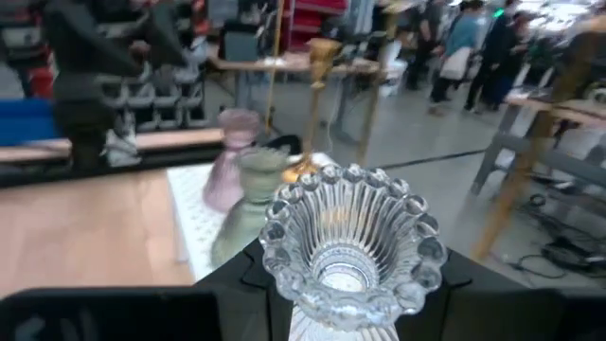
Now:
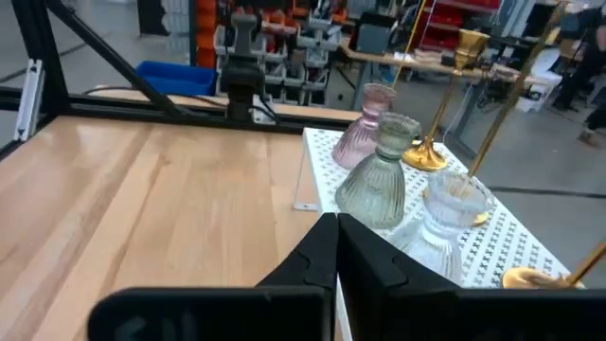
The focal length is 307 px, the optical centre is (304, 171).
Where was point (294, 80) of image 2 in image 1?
[165, 100]
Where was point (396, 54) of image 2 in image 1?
[267, 59]
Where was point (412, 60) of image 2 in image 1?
[282, 64]
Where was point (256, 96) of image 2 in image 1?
[110, 131]
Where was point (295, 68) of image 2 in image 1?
[165, 85]
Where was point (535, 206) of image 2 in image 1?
[411, 175]
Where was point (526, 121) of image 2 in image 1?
[389, 104]
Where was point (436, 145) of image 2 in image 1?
[314, 158]
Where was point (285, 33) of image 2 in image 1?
[144, 51]
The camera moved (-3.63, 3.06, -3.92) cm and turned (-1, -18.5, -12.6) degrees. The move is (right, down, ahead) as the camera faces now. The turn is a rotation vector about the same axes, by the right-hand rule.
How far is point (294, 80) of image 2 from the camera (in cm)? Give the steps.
Match in image 1: (165, 100)
Lens distortion: small
Corrected for the turn = (165, 100) rotated by (1, 18.5, 12.6) degrees = (289, 84)
Parallax in x = 289 - 294 = -5 px, too small to triangulate
Depth by eye ~ 223.5 cm
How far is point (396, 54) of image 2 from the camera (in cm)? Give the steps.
Match in image 1: (267, 59)
Lens distortion: small
Corrected for the turn = (267, 59) rotated by (1, 18.5, 12.6) degrees = (394, 55)
Parallax in x = 394 - 396 = -2 px, too small to triangulate
Depth by eye ~ 227.5 cm
